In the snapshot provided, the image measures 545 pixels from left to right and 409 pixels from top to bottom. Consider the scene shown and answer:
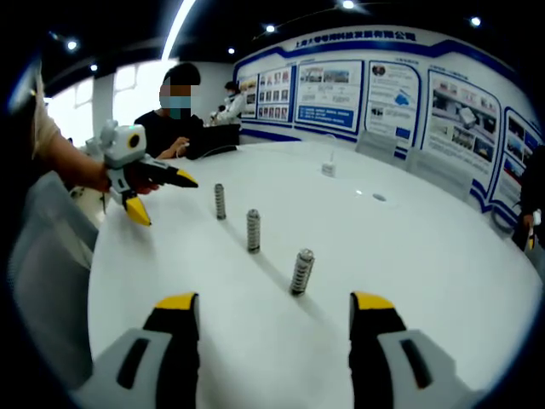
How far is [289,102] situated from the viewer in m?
2.65

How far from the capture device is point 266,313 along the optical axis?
0.15 meters

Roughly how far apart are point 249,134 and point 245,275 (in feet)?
13.63

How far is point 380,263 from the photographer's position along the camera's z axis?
0.21 metres

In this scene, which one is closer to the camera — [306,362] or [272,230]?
[306,362]

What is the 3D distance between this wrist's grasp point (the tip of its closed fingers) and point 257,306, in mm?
49

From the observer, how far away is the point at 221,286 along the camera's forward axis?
0.17m

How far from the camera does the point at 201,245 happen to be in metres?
0.22

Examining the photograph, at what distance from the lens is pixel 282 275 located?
19.3 centimetres

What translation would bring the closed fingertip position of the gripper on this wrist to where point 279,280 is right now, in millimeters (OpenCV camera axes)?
(1, 15, 61)

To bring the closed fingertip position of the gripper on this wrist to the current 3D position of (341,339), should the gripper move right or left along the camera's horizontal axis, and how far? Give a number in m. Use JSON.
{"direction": "right", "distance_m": 0.056}

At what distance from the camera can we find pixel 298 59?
2.15 meters

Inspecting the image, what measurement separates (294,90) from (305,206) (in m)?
2.92

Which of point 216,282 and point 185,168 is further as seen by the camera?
point 185,168

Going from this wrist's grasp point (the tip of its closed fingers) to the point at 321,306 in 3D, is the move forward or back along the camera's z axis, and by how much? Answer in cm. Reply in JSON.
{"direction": "forward", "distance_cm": 3.3}

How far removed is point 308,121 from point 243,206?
261.7cm

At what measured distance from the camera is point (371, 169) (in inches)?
25.33

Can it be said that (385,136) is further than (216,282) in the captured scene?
Yes

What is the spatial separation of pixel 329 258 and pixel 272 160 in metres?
0.46

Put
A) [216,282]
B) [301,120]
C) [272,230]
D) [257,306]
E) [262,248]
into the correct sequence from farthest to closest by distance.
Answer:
[301,120] → [272,230] → [262,248] → [216,282] → [257,306]

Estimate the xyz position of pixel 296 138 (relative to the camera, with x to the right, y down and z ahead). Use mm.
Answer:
(354, -1195, 2810)

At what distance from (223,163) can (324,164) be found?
0.32 m

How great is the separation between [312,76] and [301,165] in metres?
2.46

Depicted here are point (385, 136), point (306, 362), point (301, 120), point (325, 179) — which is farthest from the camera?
point (301, 120)

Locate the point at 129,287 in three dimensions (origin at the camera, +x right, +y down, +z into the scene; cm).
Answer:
(-17.0, 9.0, 14.3)

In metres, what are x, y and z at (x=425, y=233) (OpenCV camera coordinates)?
(0.312, 0.047, 0.275)

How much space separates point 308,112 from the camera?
95.42 inches
